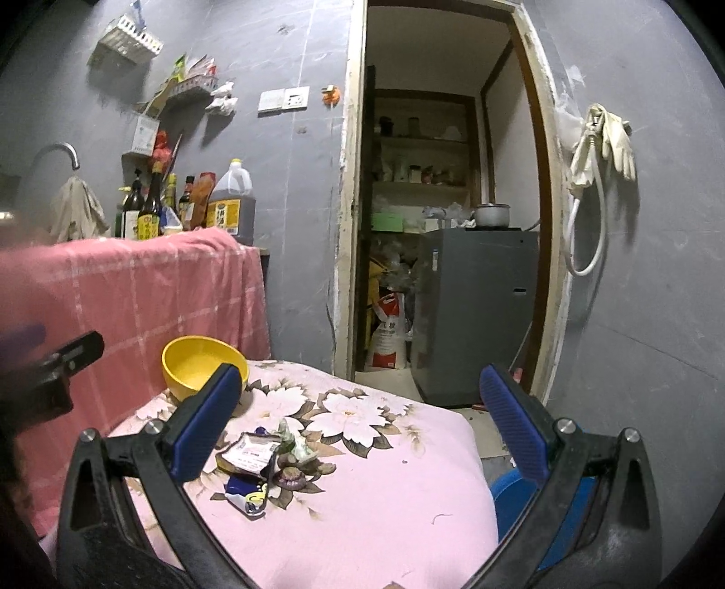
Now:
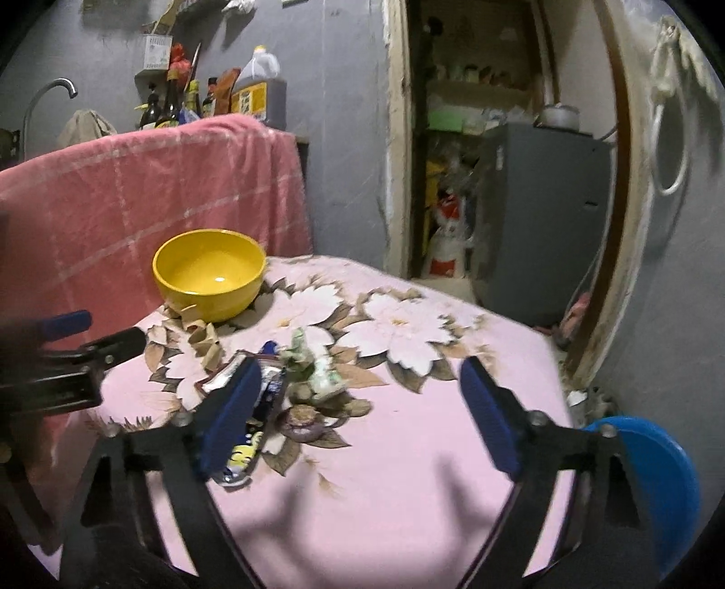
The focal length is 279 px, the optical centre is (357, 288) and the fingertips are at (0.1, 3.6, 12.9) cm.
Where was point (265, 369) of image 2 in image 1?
[260, 444]
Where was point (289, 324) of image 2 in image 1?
[270, 415]
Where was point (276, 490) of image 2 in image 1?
[281, 517]
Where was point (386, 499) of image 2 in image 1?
[354, 519]
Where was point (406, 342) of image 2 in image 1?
[355, 426]
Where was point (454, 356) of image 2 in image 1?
[389, 433]
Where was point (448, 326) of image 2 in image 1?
[384, 414]
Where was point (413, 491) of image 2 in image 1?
[371, 515]
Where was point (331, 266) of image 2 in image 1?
[294, 371]
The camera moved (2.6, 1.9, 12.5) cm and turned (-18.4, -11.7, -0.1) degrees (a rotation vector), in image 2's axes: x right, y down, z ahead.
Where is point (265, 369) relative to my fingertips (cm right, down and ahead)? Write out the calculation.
In image 1: (260, 444)
Lens distortion: too large to triangulate
Estimated depth ~ 17.3 cm
Right of the camera ~ -6.1 cm
Down from the camera ~ 5.4 cm
Offset = (right, down, depth) - fingertips = (-6.1, 5.4, 17.3) - (0.1, 3.6, 12.9) = (-6.2, 1.8, 4.4) cm
If I closed now, would that point be between the fingertips? no
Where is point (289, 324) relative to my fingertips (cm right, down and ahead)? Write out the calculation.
In image 1: (270, 415)
Lens distortion: too large to triangulate
Estimated depth ~ 29.1 cm
Right of the camera ~ -7.2 cm
Down from the camera ~ 3.9 cm
Offset = (right, down, depth) - fingertips = (-7.2, 3.9, 29.1) - (0.1, 3.6, 12.9) = (-7.3, 0.3, 16.2) cm
If I closed now, would that point be between the fingertips? no
